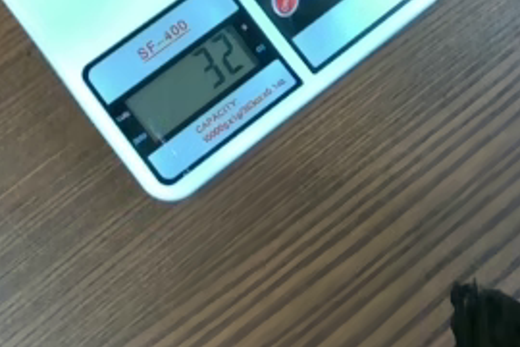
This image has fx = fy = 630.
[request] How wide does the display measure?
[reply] About 20 mm across.
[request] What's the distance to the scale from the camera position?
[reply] 246 mm.
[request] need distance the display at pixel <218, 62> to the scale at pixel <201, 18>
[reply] Roughly 19 mm in a straight line.
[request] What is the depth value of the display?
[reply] Around 244 mm.
